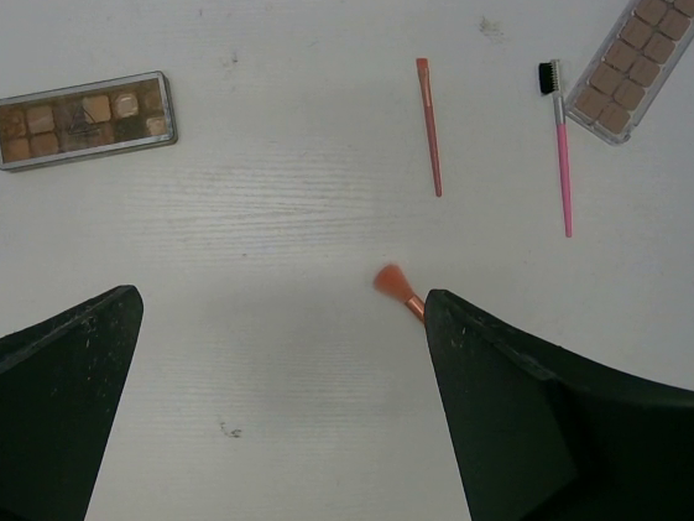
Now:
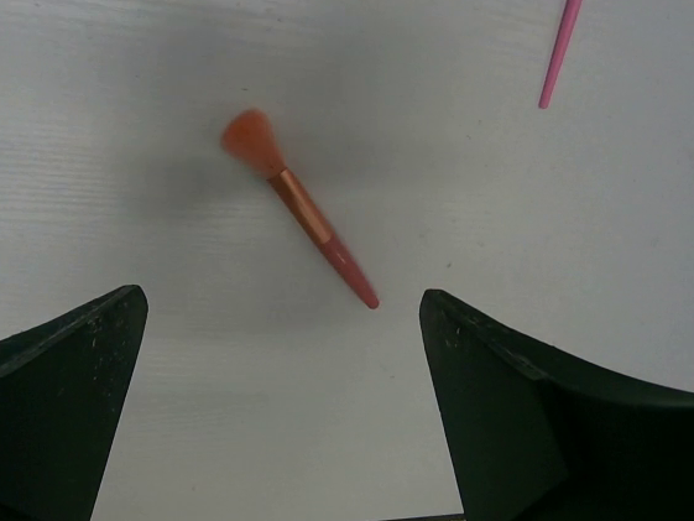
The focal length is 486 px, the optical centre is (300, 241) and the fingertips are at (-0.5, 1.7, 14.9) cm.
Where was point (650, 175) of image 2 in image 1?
[673, 267]
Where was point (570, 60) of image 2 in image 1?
[576, 206]
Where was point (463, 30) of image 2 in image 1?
[503, 202]
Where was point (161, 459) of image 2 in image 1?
out of view
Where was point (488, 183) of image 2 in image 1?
[549, 289]
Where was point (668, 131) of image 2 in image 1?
[672, 237]
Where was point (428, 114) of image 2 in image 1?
[496, 251]
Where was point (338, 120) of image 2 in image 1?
[441, 263]
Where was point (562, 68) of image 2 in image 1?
[573, 212]
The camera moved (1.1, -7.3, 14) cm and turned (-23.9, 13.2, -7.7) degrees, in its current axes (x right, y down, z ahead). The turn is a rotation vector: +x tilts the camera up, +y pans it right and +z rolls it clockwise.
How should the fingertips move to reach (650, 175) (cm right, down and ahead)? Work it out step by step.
Same point in image 1: (673, 267)
Lens distortion: small
Without the rotation = (673, 267) rotated by (23.9, -13.2, 7.7) degrees = (538, 107)
Shift in x = 538 - 650 = -112 px
Pixels from centre = 538 - 300 = 238 px
Depth = (focal length * move right - pixels from centre * move ahead) / shift = (486 * 1.1 - 238 * 14) / (-112) = (534.6 - 3332) / (-112) = -2797.4 / (-112) = 25.0 cm
Right of the camera ≈ 18.3 cm
Down from the camera ≈ -3.5 cm
Offset = (right, down, depth) - fingertips = (18.3, -3.5, 25.0) - (-0.5, 1.7, 14.9) = (18.8, -5.2, 10.1) cm
Between the fingers? no
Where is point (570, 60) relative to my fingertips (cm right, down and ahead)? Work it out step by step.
Same point in image 1: (576, 206)
Lens distortion: small
Without the rotation = (576, 206) rotated by (23.9, -13.2, 7.7) degrees = (478, 30)
Shift in x = 478 - 570 = -92 px
Pixels from centre = 478 - 300 = 178 px
Depth = (focal length * move right - pixels from centre * move ahead) / shift = (486 * 1.1 - 178 * 14) / (-92) = (534.6 - 2492) / (-92) = -1957.4 / (-92) = 21.3 cm
Right of the camera ≈ 12.0 cm
Down from the camera ≈ -8.1 cm
Offset = (right, down, depth) - fingertips = (12.0, -8.1, 21.3) - (-0.5, 1.7, 14.9) = (12.5, -9.8, 6.4) cm
Between the fingers? no
